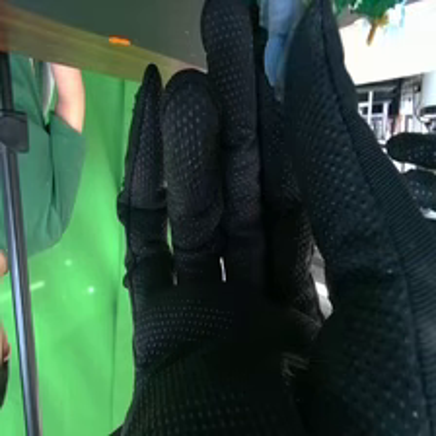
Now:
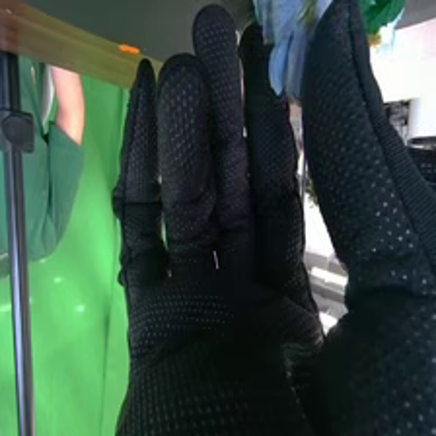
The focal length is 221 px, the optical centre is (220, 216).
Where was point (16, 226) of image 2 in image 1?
[14, 227]
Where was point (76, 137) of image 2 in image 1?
[77, 125]
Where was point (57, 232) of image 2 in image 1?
[62, 221]
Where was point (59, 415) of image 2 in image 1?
[71, 395]
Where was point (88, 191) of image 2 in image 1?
[92, 177]
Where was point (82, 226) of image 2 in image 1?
[87, 213]
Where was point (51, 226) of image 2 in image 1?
[56, 216]
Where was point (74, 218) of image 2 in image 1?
[79, 205]
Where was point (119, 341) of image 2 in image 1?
[127, 323]
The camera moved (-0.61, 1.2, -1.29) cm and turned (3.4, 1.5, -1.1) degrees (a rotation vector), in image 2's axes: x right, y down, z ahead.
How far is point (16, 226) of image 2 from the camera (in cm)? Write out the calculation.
Same point in image 1: (14, 227)
Lens distortion: small
Corrected for the turn = (14, 227) rotated by (-3.4, -1.5, 1.1) degrees = (2, 237)
Parallax in x = 2 − 16 = -14 px
Pixels from centre = 2 − 220 = -218 px
Depth = (focal length × move right − pixels from centre × move ahead) / parallax = (221 × (-0.61) − (-218) × (-1.29)) / (-14) = (-134.81 − 281.22) / (-14) = -416.03 / (-14) = 29.7 cm
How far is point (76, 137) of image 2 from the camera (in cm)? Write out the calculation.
Same point in image 1: (77, 125)
Lens distortion: small, but non-square pixels can throw off triangulation
Depth by eye ≈ 69.9 cm
